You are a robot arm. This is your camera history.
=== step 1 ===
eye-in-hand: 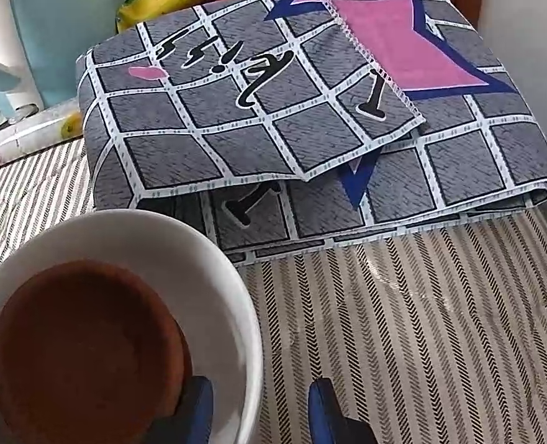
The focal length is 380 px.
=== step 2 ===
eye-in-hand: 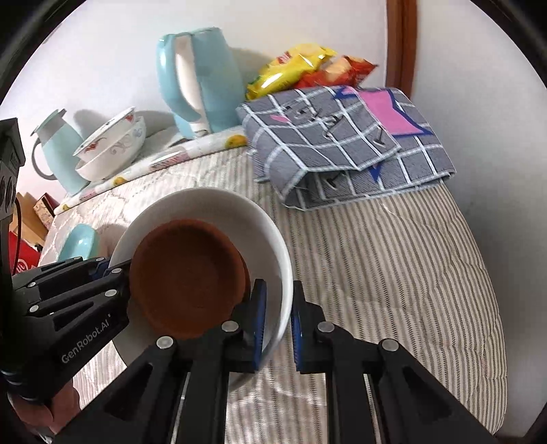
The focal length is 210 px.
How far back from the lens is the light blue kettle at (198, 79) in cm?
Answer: Around 24.3 cm.
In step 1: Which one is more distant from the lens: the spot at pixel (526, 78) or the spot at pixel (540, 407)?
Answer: The spot at pixel (526, 78) is farther.
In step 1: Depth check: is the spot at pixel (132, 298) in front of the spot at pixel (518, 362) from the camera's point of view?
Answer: yes
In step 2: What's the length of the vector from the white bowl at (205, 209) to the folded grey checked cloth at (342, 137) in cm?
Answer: Close to 19.7 cm.
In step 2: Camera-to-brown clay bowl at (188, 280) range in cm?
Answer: Its depth is about 11.8 cm.
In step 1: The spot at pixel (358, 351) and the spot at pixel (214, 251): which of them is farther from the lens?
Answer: My answer is the spot at pixel (358, 351).
